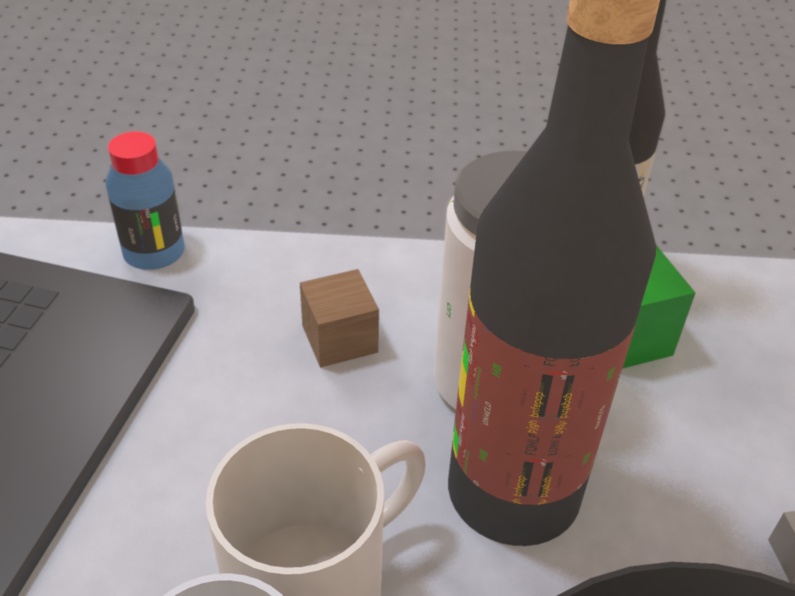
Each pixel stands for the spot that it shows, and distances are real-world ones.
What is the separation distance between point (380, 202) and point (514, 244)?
155.0 cm

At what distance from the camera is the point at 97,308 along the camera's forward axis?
0.595m

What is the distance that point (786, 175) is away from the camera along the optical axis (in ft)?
6.600

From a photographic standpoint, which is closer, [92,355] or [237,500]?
[237,500]

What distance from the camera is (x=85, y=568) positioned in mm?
475

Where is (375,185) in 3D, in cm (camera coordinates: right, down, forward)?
(-4.7, -24.0, 194.5)

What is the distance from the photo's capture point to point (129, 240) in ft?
2.047

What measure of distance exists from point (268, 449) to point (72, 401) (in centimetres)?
16.3

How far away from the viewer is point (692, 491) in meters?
0.520

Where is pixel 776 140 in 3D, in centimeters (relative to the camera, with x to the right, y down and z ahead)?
(87.5, -36.3, 210.9)

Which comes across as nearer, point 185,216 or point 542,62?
point 185,216

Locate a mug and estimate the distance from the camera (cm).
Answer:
[307,509], 48.3 cm

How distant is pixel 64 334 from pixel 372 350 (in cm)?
19.5

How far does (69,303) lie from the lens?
1.959 ft

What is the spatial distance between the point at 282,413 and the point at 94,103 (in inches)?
70.48

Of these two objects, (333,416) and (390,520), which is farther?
(333,416)

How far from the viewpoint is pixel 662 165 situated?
6.646 ft

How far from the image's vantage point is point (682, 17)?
2534 mm
